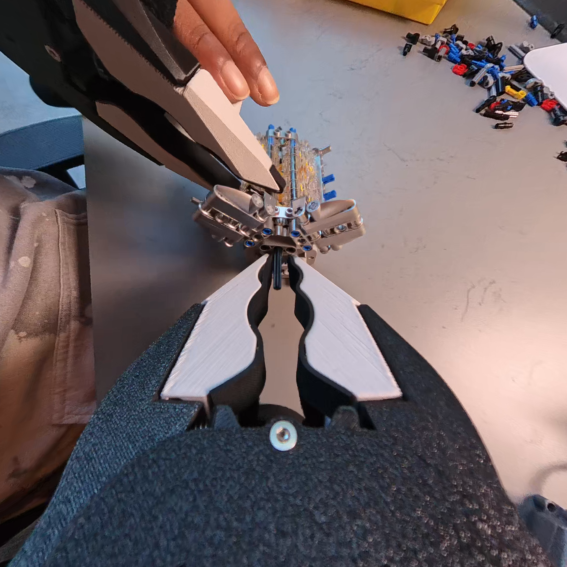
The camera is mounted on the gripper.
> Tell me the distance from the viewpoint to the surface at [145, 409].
6.0 cm
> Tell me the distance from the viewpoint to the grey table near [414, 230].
21.3 cm
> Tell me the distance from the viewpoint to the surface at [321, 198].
15.4 cm
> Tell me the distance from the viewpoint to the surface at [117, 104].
12.4 cm
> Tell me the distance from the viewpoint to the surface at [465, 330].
18.3 cm
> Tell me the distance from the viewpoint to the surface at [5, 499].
18.3 cm
